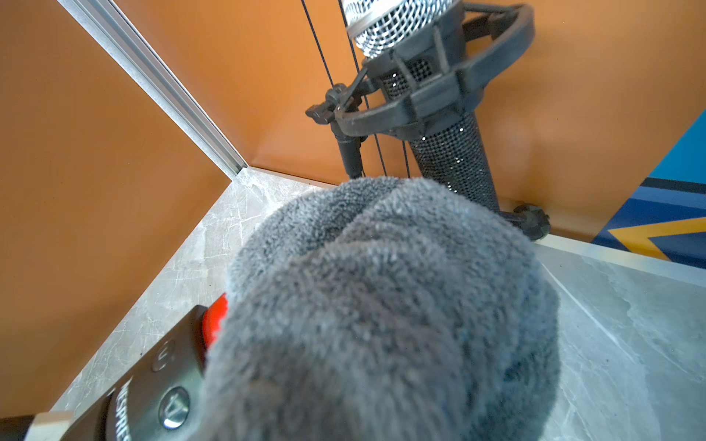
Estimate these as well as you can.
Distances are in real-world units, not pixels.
1. Distance between point (x=303, y=22) and point (x=583, y=76) please
around 23.0cm
2. Is point (x=521, y=175) farther from the camera than point (x=126, y=248)?
nope
3. what is distance of point (x=303, y=22) to the camera
around 23.6cm
4. Point (x=64, y=237) — depth?
around 37.3cm
5. Which has the larger distance to the camera, point (x=583, y=76) or point (x=107, y=125)?
point (x=107, y=125)
6. How far is point (x=107, y=125) located from point (x=126, y=248)?
around 19.4cm
7. How far does point (x=305, y=77) lie from the point of view of this shot?
around 29.1cm
